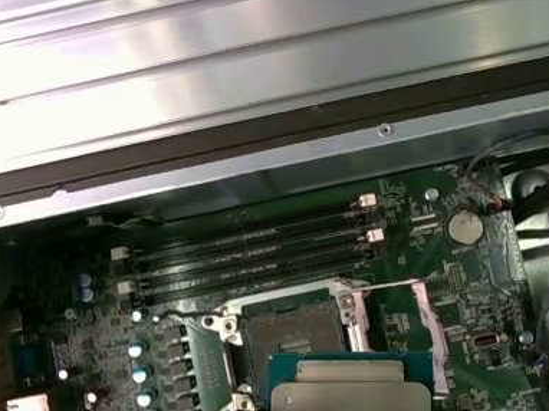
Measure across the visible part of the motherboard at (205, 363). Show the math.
Physical span ≈ 29.2 cm
Endpoints: (30, 389), (530, 317)
Span in the image = √((530 - 30)² + (389 - 317)²) = 505 px
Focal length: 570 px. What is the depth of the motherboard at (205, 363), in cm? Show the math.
Distance from the camera = focal length × physical span / span in the image = 570 × 29.2 / 505 = 33.0 cm
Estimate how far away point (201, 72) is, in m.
0.367
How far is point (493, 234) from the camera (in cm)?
34.0
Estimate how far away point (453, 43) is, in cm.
36.2
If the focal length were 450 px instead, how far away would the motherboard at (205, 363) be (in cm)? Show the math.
Distance from the camera = focal length × physical span / span in the image = 450 × 29.2 / 505 = 26.0 cm
